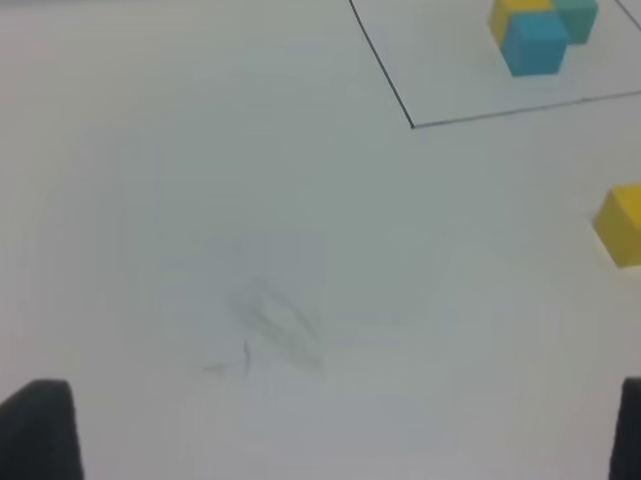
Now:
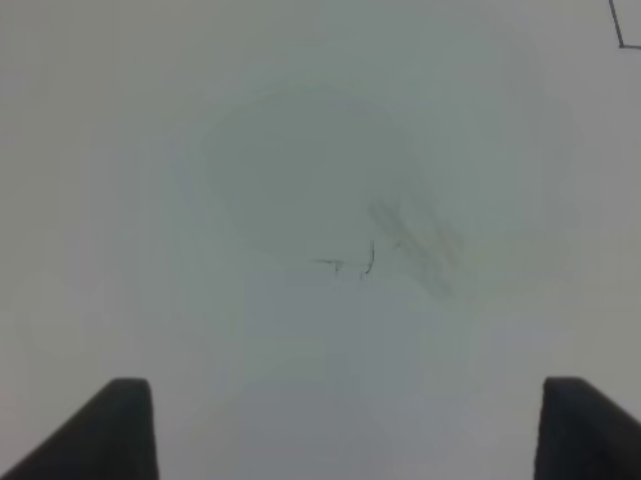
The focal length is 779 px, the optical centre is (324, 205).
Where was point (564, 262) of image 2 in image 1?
[407, 314]
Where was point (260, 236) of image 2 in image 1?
[146, 363]
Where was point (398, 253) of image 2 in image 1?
[270, 344]
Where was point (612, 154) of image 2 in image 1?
[424, 216]
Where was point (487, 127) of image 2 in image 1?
[320, 218]
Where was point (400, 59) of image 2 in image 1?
[234, 179]
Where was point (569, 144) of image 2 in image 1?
[389, 216]
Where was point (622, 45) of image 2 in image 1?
[413, 126]
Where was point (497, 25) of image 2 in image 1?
[309, 131]
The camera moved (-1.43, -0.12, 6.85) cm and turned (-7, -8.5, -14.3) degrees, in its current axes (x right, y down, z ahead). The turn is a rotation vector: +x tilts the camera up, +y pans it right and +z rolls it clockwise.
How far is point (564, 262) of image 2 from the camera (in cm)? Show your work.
Same point in image 1: (407, 314)
Lens distortion: small
Without the rotation = (407, 314) rotated by (7, 8.5, 14.3) degrees = (506, 252)
Shift in x = 506 − 564 = -58 px
Pixels from centre = 506 − 324 = 182 px
Depth = (focal length × move right − pixels from centre × move ahead) ÷ shift = (779 × (-1.43) − 182 × 6.85) ÷ (-58) = (-1113.97 − 1246.7) ÷ (-58) = -2360.67 ÷ (-58) = 40.7 cm
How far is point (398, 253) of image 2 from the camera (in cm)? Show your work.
Same point in image 1: (270, 344)
Lens distortion: small
Without the rotation = (270, 344) rotated by (7, 8.5, 14.3) degrees = (364, 245)
Shift in x = 364 − 398 = -34 px
Pixels from centre = 364 − 324 = 40 px
Depth = (focal length × move right − pixels from centre × move ahead) ÷ shift = (779 × (-1.43) − 40 × 6.85) ÷ (-34) = (-1113.97 − 274) ÷ (-34) = -1387.97 ÷ (-34) = 40.8 cm
